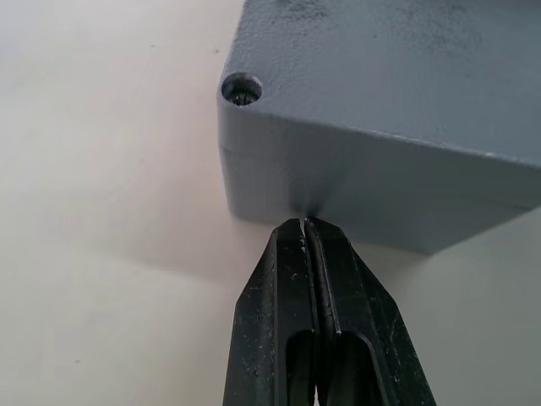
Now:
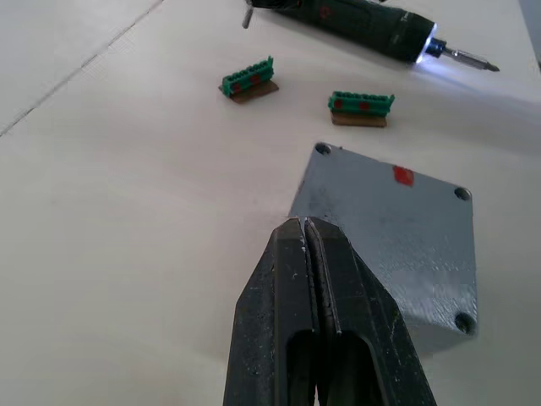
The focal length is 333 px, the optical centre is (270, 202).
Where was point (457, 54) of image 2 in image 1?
out of view
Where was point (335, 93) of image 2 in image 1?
out of view
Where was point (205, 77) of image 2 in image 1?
out of view
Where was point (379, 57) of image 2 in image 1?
out of view
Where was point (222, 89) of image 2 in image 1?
out of view
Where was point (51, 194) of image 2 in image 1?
out of view
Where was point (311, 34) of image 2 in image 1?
out of view
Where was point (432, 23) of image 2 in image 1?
out of view
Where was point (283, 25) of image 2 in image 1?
out of view
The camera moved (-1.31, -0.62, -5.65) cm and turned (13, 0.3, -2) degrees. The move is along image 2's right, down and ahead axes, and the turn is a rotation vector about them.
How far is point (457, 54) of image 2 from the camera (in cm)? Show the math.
Same point in image 1: out of view, so can't triangulate
Depth ≈ 28.6 cm
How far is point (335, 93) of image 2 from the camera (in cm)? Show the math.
Same point in image 1: out of view, so can't triangulate
Depth ≈ 23.3 cm
